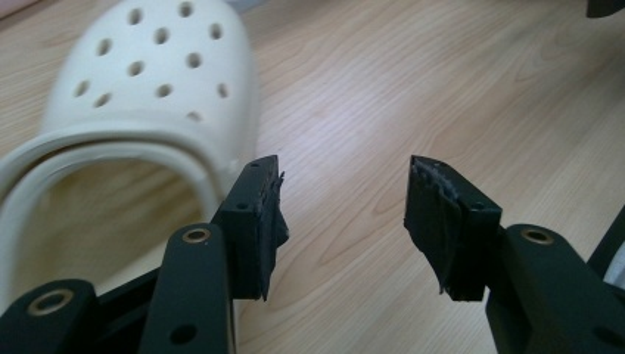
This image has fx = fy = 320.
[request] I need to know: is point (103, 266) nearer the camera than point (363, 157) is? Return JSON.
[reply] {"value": true}
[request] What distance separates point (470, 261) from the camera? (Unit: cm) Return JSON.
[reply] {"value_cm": 7.7}
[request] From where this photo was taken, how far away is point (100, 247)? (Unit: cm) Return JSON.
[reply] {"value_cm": 17.1}
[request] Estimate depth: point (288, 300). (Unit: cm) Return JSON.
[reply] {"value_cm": 17.9}
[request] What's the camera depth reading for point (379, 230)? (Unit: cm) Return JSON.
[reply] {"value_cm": 20.4}
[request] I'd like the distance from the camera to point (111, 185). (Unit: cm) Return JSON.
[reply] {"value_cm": 18.4}
